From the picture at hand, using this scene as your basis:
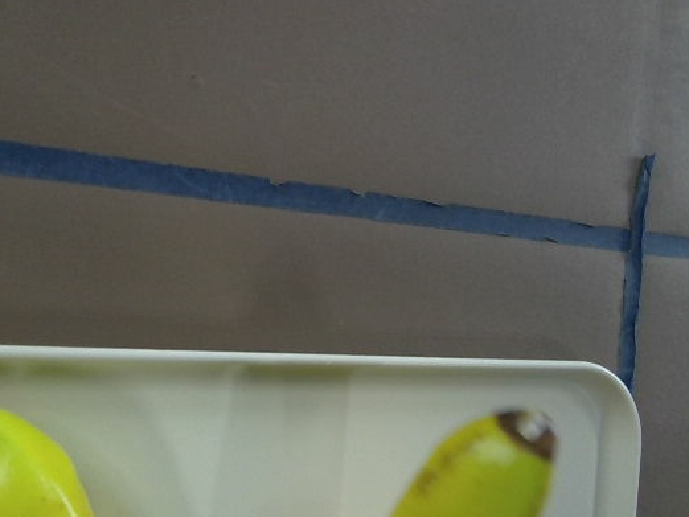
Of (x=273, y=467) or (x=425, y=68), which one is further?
(x=425, y=68)

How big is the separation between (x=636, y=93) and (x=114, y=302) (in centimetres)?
23.3

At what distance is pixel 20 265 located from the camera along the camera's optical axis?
179 millimetres

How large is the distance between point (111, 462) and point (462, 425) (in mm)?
128

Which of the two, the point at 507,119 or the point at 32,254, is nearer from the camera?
the point at 32,254

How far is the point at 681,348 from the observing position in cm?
28.7

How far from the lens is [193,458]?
0.650ft

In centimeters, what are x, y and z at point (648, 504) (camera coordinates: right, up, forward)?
(13.6, -11.0, 28.0)

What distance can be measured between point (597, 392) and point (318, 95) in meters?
0.165

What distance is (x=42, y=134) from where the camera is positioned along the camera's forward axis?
18.1cm

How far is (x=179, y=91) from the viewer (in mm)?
197

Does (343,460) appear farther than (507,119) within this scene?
No

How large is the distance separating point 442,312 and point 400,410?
0.040 metres

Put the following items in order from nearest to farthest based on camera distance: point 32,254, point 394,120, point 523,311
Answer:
point 32,254 < point 394,120 < point 523,311

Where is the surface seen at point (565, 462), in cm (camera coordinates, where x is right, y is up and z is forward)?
(9.1, -8.4, 25.8)

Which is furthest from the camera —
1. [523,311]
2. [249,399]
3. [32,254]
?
[523,311]

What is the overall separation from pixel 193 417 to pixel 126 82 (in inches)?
4.29

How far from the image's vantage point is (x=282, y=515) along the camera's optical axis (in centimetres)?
21.0

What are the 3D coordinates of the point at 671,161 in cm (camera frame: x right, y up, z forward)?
(14.6, 4.3, 28.3)

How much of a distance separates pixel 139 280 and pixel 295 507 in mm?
95

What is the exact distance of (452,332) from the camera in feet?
0.782

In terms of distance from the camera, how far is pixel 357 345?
222 millimetres

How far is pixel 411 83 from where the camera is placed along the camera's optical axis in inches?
9.07
